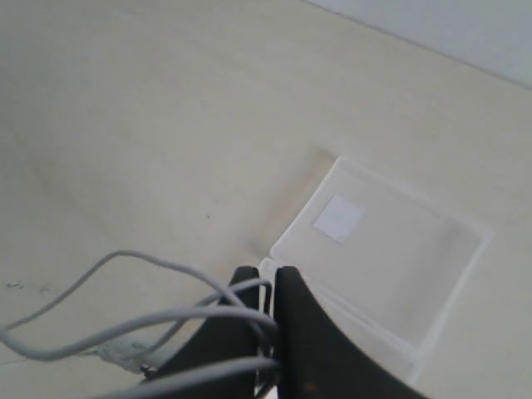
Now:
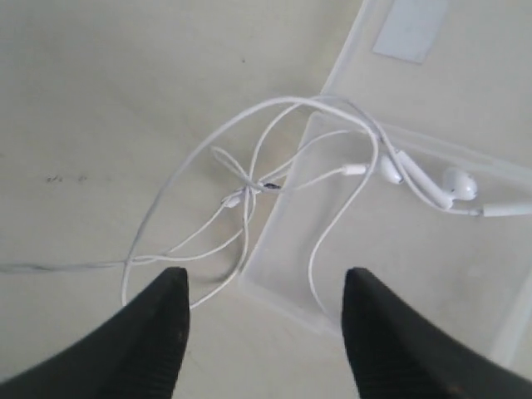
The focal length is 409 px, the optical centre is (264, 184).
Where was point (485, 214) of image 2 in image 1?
hidden
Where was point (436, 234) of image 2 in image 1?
hidden
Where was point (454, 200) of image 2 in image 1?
hidden
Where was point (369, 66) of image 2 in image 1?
[307, 238]
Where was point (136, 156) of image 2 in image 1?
[105, 276]
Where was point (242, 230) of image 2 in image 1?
hidden
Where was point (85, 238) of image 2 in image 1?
[35, 347]
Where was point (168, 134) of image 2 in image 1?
[139, 261]
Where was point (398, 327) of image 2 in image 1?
on the gripper
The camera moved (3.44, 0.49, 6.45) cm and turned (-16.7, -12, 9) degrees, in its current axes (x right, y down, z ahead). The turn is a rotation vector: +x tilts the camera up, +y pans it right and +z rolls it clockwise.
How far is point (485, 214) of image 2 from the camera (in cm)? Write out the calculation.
Same point in image 1: hidden, so can't triangulate
Depth ≈ 16.9 cm
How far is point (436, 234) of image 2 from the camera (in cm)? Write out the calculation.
Same point in image 1: hidden, so can't triangulate
Depth ≈ 17.6 cm
